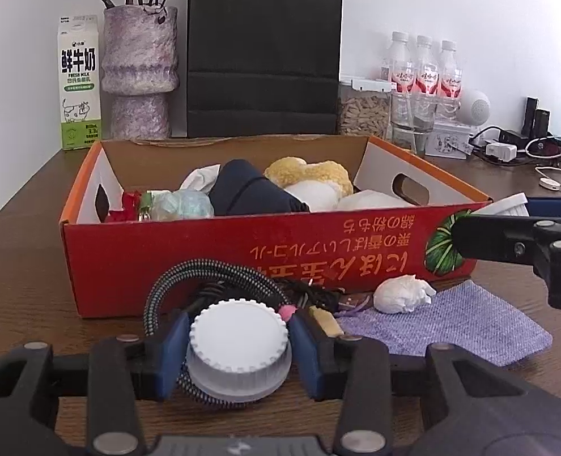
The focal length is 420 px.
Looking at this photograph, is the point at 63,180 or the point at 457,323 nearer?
the point at 457,323

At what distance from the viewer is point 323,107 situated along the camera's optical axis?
70.0 centimetres

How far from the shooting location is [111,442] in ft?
0.189

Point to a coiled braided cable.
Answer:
(182, 283)

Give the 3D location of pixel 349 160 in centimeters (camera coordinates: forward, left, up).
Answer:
(52.0, -8.7, 8.3)

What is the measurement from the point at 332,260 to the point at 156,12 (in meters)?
0.512

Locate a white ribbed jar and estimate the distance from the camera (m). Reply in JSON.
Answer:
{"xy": [238, 352], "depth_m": 0.138}

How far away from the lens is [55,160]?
605 millimetres

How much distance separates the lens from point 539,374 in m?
0.236

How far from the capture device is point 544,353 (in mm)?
255

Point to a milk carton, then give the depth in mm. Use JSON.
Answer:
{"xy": [78, 85], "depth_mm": 619}

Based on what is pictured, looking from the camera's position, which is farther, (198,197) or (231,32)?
(231,32)

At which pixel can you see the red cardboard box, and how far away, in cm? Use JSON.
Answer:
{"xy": [244, 244], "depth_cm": 26.5}

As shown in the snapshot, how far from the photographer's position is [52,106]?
70.6cm

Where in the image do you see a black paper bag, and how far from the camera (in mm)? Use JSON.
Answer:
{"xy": [264, 51], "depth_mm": 650}

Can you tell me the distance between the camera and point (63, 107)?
0.622 m

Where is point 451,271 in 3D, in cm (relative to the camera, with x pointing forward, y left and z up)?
(34.0, -14.7, -3.7)

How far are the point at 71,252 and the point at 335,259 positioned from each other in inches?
6.87

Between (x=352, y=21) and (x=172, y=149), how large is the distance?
0.511 metres

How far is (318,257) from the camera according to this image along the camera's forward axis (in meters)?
0.288

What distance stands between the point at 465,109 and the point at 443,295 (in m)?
0.651

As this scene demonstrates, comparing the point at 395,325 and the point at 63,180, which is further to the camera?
the point at 63,180
